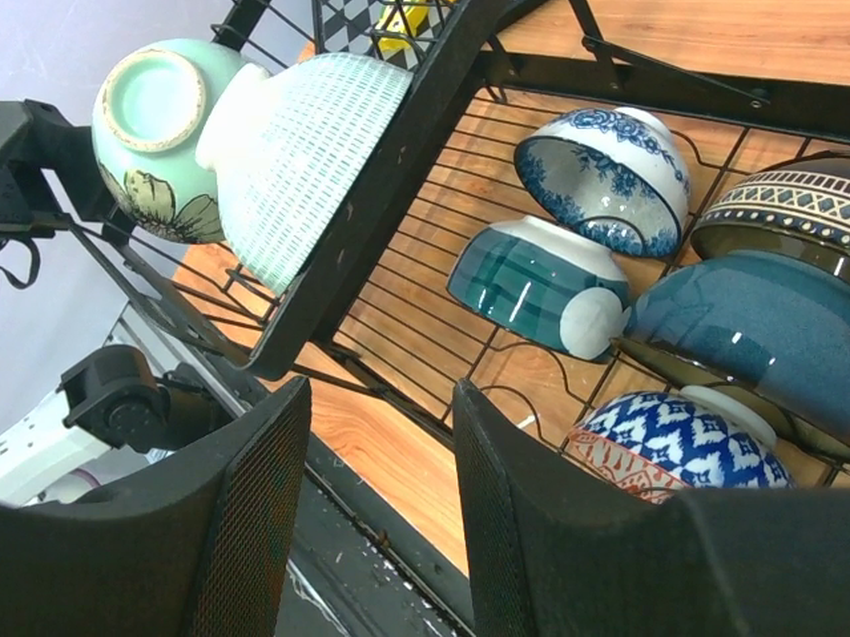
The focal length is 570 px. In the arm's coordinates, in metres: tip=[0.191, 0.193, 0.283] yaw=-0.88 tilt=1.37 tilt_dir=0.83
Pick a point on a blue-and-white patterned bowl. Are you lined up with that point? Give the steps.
Blue-and-white patterned bowl: at (664, 443)
Spot straight below the gripper: (646, 509)
Gap right in the picture ≈ 0.039 m
Gap up in the picture ≈ 0.011 m
Picture right, in the arm's axes = (cos(yaw), sin(yaw)) = (cos(-0.88), sin(-0.88)) = (0.637, -0.771)
Picture up, in the arm's axes = (-sin(yaw), cos(yaw)) = (0.771, 0.637)
Move = gap right · picture right + gap up · picture up = 0.039 · (0.637, -0.771) + 0.011 · (0.771, 0.637) = (0.033, -0.023) m
Target = tip + move = (0.191, 0.193) + (0.033, -0.023) = (0.224, 0.170) m
Distance to move = √(0.033² + (-0.023)²) = 0.040 m
Lined up (within 0.02 m)? 0.040 ≥ 0.02, so no
